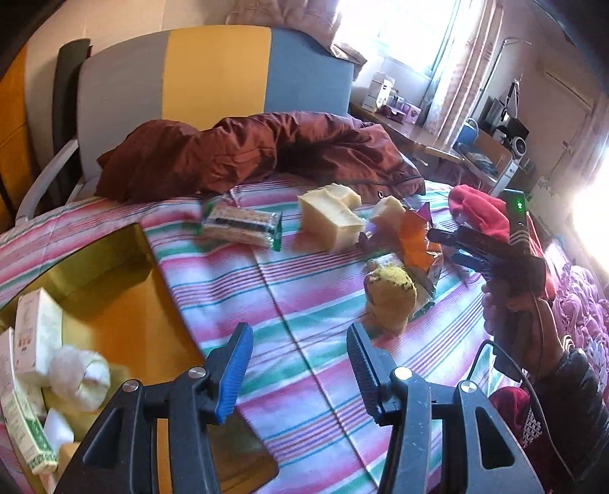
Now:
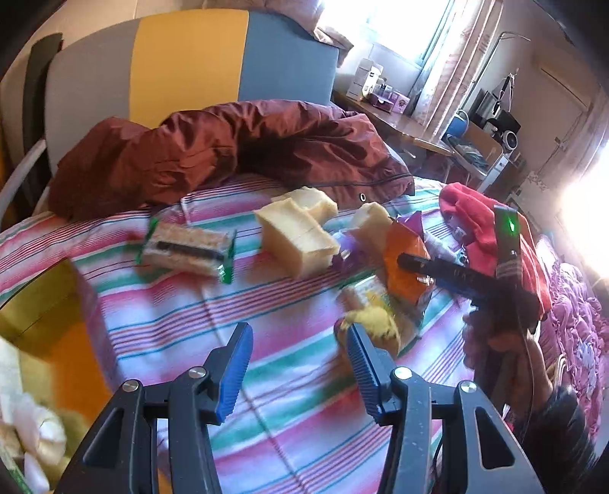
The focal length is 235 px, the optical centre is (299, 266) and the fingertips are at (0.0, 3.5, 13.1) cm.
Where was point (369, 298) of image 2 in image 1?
[389, 266]
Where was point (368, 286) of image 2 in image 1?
[388, 260]
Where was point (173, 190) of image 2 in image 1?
[224, 181]
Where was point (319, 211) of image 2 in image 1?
[347, 200]
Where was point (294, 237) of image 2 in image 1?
[330, 216]
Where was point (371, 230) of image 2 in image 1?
[388, 217]
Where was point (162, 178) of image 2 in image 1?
[218, 169]
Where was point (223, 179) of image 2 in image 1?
[265, 175]
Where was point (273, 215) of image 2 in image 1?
[312, 200]
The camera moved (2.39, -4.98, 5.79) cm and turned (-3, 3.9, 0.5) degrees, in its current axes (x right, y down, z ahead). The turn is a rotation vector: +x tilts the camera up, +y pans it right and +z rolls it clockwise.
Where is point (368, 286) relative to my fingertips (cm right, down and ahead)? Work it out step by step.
Match in image 1: (388, 260)
Lens distortion: small
With the camera's turn undone = (388, 260) rotated by (3, -3.9, -0.5) degrees = (370, 247)
Disparity in y = 247 − 286 = -39 px
Pixels from centre = 247 − 266 = -19 px
Depth = (focal length × move down − pixels from centre × move ahead) ÷ disparity = (235 × (-4.98) − (-19) × 5.79) ÷ (-39) = (-1170.3 − (-110.01)) ÷ (-39) = -1060.29 ÷ (-39) = 27.2 cm
Right of the camera ≈ 8.2 cm
Down from the camera ≈ 2.4 cm
From the fingertips = (right, down, depth) − fingertips = (8.2, 2.4, 27.2) − (0.0, 3.5, 13.1) = (8.2, -1.1, 14.1) cm
Would the fingertips close on that exact spot? no
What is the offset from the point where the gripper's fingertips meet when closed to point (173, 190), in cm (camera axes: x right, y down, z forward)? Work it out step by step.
Match in image 1: (224, 181)
Lens distortion: too large to triangulate
Depth by eye ≈ 25.6 cm
Right of the camera ≈ -16.0 cm
Down from the camera ≈ -9.6 cm
From the fingertips = (right, down, depth) − fingertips = (-16.0, -9.6, 25.6) − (0.0, 3.5, 13.1) = (-16.0, -13.1, 12.5) cm
Would the fingertips close on that exact spot? no
